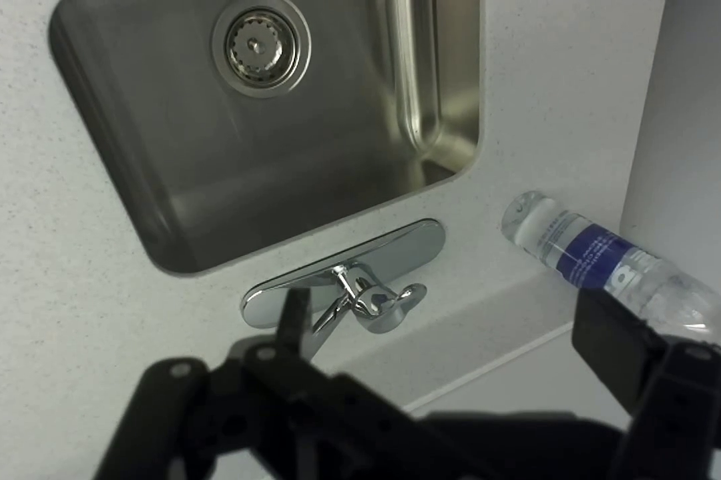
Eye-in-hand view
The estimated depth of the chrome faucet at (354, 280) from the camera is 526 mm.
